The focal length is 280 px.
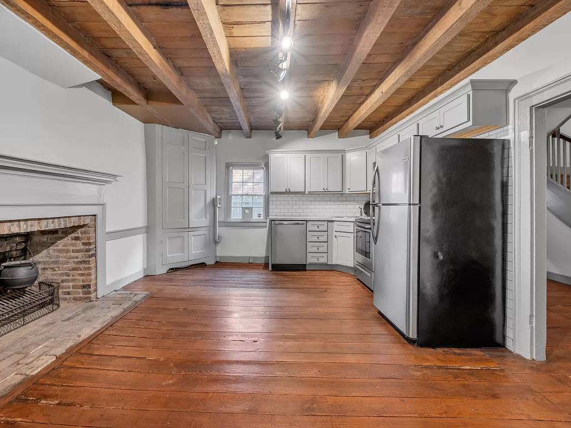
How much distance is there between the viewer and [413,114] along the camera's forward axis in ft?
12.4

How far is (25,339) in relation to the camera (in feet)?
7.01

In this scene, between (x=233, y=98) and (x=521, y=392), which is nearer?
(x=521, y=392)

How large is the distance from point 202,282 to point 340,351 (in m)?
2.42

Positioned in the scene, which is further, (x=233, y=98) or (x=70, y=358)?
(x=233, y=98)

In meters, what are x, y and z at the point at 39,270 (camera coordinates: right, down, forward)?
(-2.69, 0.62, 2.96)

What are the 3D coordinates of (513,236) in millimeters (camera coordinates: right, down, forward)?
(1741, 173, 2258)

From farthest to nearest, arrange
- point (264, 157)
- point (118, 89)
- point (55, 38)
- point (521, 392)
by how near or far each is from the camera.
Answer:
point (264, 157) > point (118, 89) > point (55, 38) > point (521, 392)

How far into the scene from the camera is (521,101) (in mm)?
2194

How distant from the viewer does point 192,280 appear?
412 centimetres

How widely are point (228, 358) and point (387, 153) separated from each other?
2.24 meters

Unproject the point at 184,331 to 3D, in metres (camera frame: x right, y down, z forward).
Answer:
(-0.91, 1.05, 2.48)

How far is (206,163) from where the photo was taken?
513cm

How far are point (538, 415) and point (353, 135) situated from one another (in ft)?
15.4

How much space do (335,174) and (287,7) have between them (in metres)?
3.50

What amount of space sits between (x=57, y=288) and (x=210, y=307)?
1594 millimetres

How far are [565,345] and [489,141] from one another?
69.5 inches

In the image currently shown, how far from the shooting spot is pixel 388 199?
2.67 m

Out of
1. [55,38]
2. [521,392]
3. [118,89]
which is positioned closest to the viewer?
[521,392]

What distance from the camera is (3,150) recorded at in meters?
2.11

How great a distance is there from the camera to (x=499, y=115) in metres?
2.33

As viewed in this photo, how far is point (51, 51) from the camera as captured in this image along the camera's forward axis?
2201mm

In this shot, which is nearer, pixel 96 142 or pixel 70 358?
pixel 70 358
